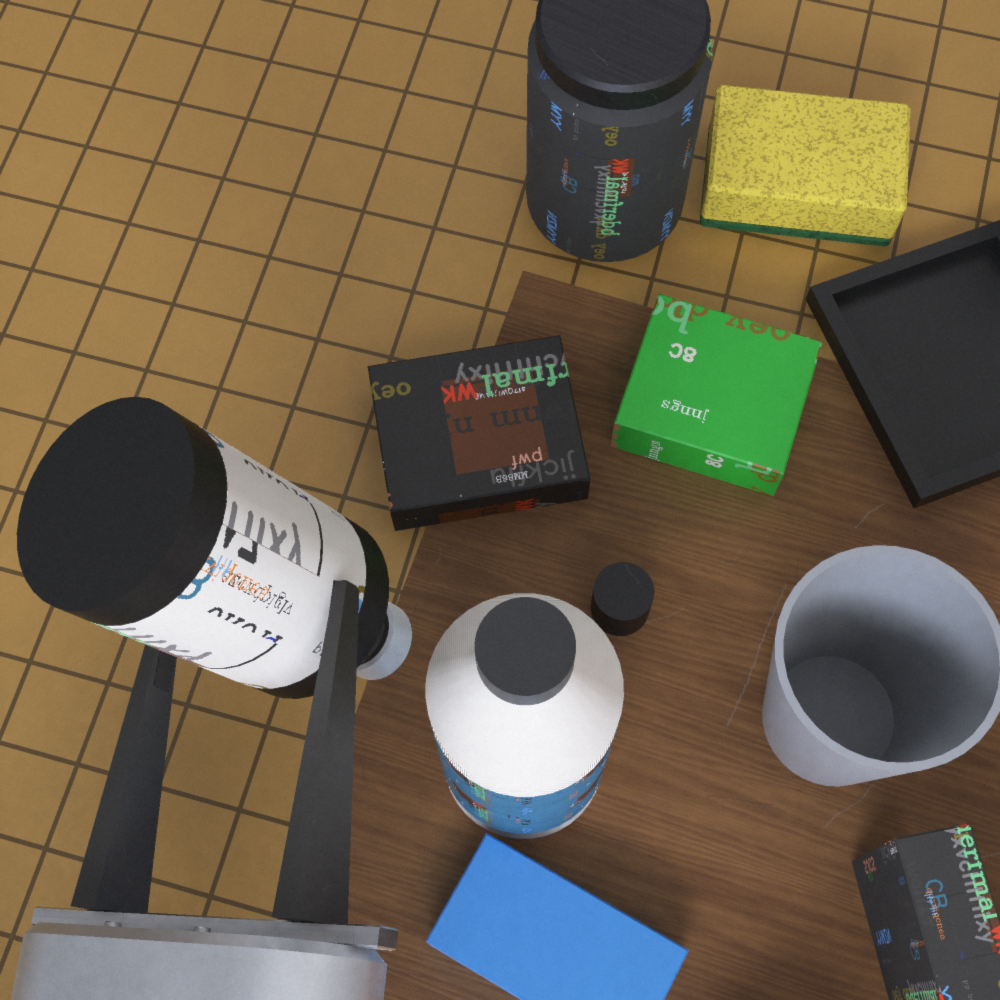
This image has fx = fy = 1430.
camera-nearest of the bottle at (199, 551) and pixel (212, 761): The bottle at (199, 551)
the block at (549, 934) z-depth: 53.7 cm
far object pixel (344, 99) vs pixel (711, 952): Pixel (344, 99)
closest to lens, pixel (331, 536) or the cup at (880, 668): Pixel (331, 536)
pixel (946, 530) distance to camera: 62.0 cm
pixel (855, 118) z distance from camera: 65.6 cm
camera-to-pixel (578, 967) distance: 53.3 cm
